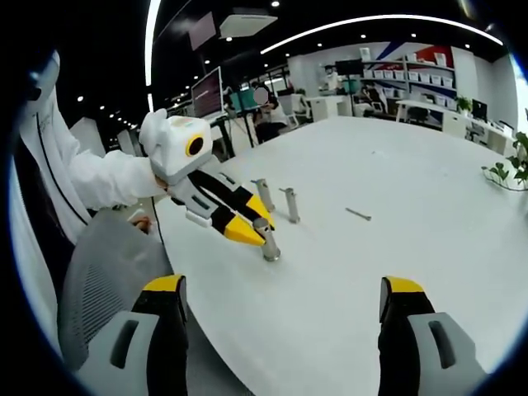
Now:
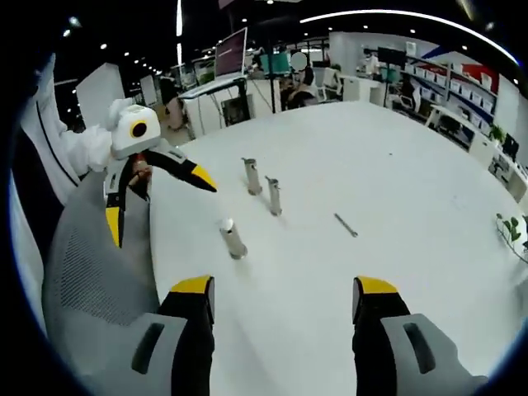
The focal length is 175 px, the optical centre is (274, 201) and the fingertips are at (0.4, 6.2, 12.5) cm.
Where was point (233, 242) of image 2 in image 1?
[267, 246]
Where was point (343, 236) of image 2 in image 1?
[359, 223]
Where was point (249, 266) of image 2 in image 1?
[285, 265]
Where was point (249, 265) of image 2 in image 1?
[285, 264]
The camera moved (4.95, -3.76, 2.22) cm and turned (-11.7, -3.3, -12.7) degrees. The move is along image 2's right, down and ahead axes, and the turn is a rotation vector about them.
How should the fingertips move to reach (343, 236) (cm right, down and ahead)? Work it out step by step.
Same point in image 1: (359, 223)
Lens distortion: small
Without the rotation = (359, 223) rotated by (11.7, 3.3, 12.7) degrees = (367, 207)
Shift in y = 207 - 236 = -29 px
Pixels from centre = 207 - 201 = 6 px
Depth = (focal length * move down - pixels from centre * move ahead) / shift = (175 * (-3.76) - 6 * 2.22) / (-29) = (-658 - 13.32) / (-29) = -671.32 / (-29) = 23.1 cm
Right of the camera ≈ 9.7 cm
Down from the camera ≈ 4.9 cm
From the fingertips = (right, down, depth) - fingertips = (9.7, 4.9, 23.1) - (0.4, 6.2, 12.5) = (9.3, -1.3, 10.6) cm
Between the fingers? no
